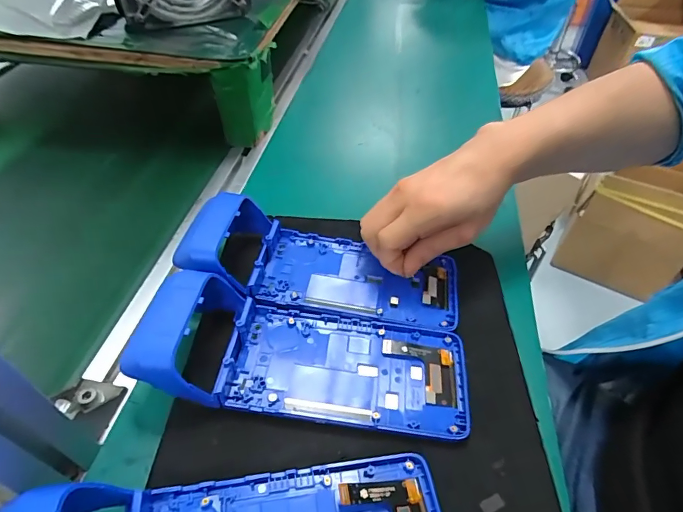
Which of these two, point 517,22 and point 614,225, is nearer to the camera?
point 517,22

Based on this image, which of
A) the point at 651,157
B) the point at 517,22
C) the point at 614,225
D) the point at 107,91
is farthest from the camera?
the point at 614,225

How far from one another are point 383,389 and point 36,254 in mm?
380

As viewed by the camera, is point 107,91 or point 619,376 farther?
point 107,91

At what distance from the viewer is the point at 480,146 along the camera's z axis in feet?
1.116

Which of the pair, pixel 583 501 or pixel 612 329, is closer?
pixel 583 501

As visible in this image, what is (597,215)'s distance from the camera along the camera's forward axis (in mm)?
1260

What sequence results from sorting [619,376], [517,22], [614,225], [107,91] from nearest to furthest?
[619,376], [107,91], [517,22], [614,225]

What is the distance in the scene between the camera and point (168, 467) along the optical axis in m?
0.253

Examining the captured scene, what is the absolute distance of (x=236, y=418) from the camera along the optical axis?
27.7cm

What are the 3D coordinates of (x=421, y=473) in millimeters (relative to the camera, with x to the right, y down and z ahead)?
(49, 132, 254)

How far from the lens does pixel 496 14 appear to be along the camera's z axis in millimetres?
1095

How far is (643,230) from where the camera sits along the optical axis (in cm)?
121.4

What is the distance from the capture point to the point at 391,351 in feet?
1.007

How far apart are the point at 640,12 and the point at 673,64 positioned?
2415mm

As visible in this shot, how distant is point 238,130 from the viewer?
50.5 cm

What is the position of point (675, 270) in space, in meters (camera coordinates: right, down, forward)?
(0.968, 0.043, 1.205)

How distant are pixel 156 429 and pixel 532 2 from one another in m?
1.255

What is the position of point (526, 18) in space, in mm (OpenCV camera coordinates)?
(483, -621, 1088)

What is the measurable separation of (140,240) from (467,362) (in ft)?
1.142

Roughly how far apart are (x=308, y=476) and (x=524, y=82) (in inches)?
53.47

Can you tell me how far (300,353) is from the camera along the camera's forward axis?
305 mm

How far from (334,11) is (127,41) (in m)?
0.550
